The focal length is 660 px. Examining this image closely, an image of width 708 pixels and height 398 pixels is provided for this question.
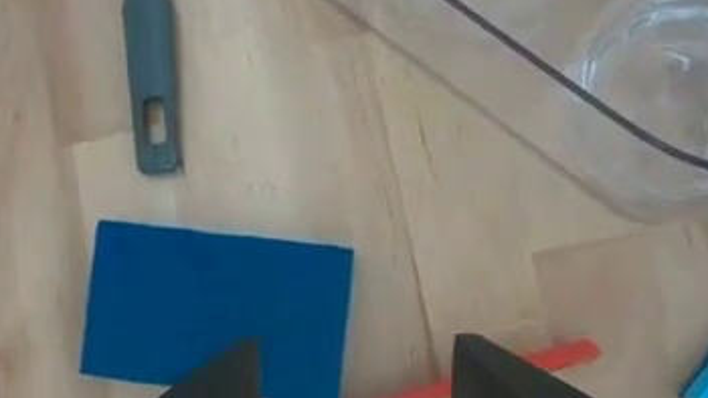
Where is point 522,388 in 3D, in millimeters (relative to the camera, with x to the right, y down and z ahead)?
(21, 24, 84)

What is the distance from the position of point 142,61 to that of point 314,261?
11.2 centimetres

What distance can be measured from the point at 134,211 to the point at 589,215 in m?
0.188

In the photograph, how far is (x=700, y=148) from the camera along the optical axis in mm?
278

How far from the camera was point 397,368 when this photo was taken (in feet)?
0.866

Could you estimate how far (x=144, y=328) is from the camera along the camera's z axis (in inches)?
9.94

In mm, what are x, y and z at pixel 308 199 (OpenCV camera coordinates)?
(-20, 0, 273)

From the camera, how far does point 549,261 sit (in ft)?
0.888

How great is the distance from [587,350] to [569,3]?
14.2 centimetres

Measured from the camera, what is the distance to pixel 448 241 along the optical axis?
271 millimetres

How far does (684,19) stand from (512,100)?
0.077 m

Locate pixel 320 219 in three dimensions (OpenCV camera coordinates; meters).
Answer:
(-0.014, 0.009, 0.272)

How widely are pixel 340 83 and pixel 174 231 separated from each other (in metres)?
0.092

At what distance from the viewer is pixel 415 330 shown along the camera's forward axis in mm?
266

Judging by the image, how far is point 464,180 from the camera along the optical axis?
0.901ft

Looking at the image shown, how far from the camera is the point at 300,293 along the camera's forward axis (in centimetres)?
25.7

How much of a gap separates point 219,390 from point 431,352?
0.196 metres

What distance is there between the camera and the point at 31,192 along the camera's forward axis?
0.272 meters
